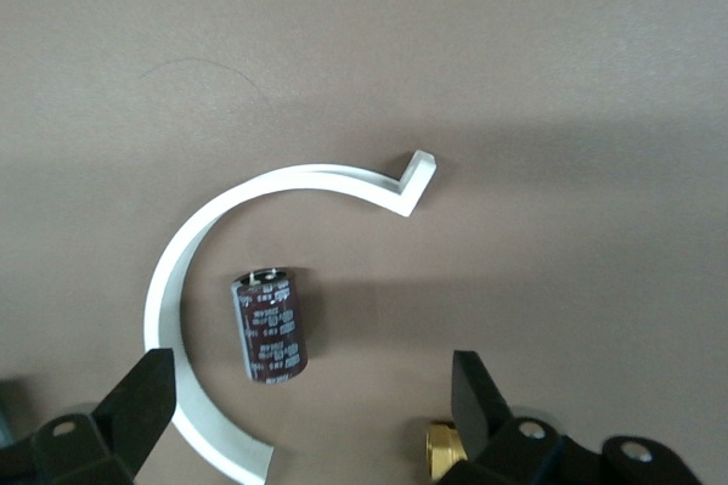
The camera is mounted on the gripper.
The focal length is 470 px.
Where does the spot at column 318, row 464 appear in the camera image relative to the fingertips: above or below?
below
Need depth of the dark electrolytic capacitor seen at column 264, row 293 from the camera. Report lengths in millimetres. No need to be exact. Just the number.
209
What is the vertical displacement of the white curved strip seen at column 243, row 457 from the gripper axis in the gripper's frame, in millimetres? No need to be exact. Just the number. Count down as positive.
+74
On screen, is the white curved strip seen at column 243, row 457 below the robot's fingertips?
yes
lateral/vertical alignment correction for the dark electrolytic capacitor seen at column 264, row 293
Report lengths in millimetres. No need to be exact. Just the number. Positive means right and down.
[-25, -16]
